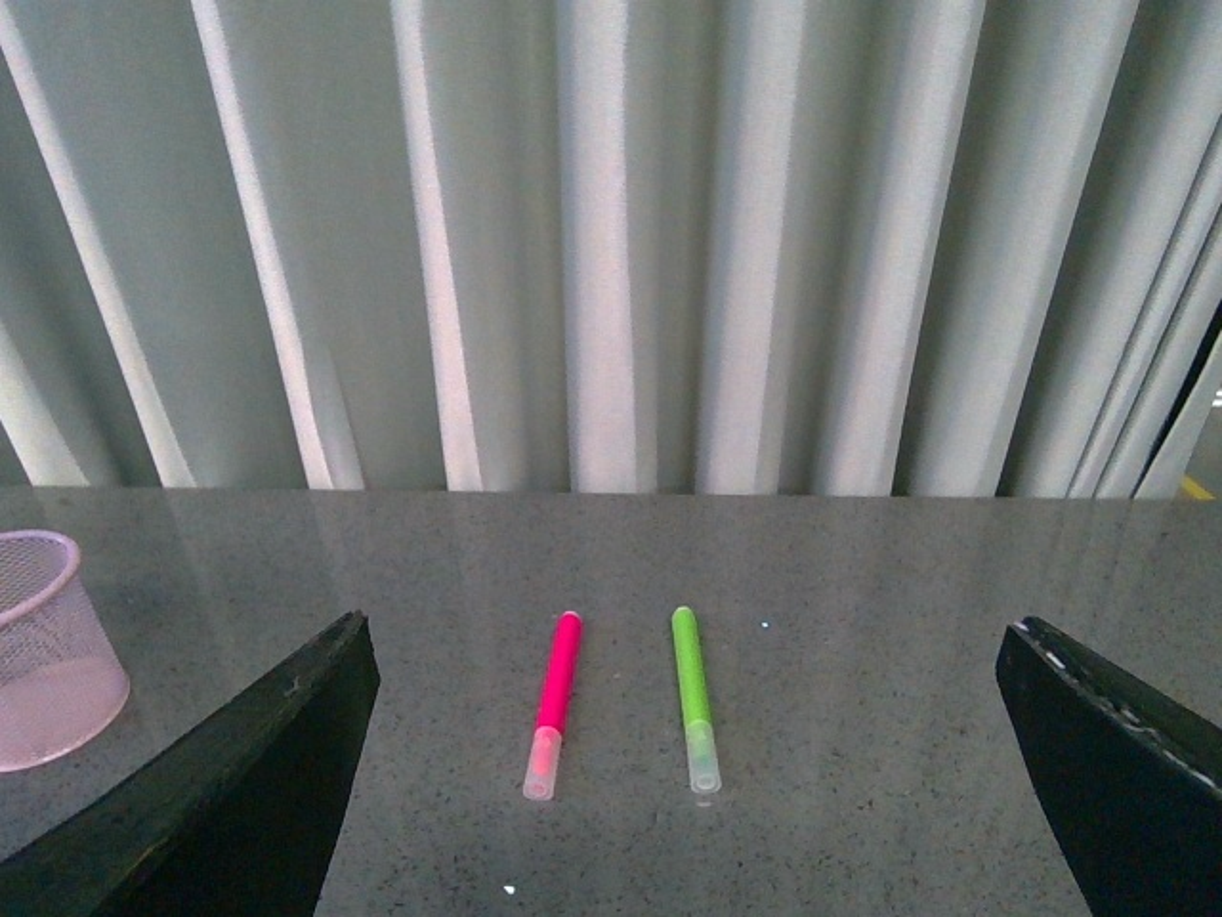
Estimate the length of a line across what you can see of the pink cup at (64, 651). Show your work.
True size: about 11.9 cm
Opposite edges: (64, 535), (64, 753)
Apparent size = 753 - 535 = 218 px
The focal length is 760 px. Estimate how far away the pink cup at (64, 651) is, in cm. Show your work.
Distance = focal length * true size / apparent size = 760 * 11.9 / 218 = 41.5 cm
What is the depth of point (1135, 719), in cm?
7.6
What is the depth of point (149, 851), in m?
0.061
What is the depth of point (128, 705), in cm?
44.7
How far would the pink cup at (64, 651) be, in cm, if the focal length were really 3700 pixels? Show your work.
Distance = focal length * true size / apparent size = 3700 * 11.9 / 218 = 202.0 cm
